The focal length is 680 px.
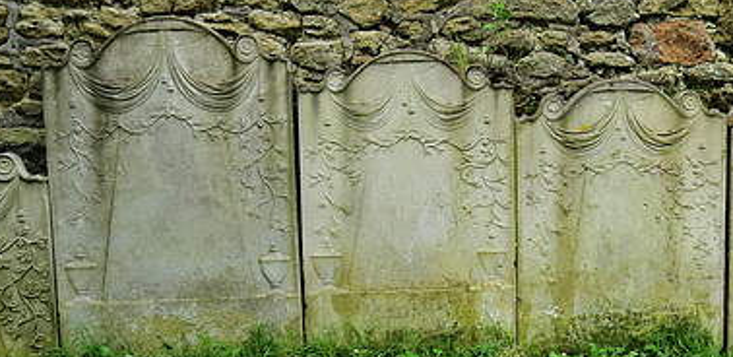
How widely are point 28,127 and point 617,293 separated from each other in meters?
3.35

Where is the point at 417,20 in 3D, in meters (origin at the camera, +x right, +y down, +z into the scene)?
(0.32, -0.96, 4.18)

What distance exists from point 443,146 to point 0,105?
8.08 ft

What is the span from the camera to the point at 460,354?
336cm

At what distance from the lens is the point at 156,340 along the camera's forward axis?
11.4ft

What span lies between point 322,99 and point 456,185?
2.67 ft

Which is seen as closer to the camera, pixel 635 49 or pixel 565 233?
pixel 565 233

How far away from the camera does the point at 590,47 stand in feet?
13.9

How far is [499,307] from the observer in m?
3.48

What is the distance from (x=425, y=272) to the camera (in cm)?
351

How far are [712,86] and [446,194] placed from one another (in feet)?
6.55

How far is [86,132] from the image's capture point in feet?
11.4

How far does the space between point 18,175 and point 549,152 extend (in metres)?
2.64

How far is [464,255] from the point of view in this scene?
3.50 meters

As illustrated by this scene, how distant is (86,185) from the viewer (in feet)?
11.4

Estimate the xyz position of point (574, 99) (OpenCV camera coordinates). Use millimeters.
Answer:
(1084, -407, 3501)

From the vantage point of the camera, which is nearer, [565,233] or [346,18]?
[565,233]

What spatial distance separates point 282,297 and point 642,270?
6.18 ft

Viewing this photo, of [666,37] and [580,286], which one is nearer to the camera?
[580,286]

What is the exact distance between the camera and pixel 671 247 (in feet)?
11.4

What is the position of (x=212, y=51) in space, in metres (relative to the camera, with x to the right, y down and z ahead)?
(-0.76, -0.63, 3.50)
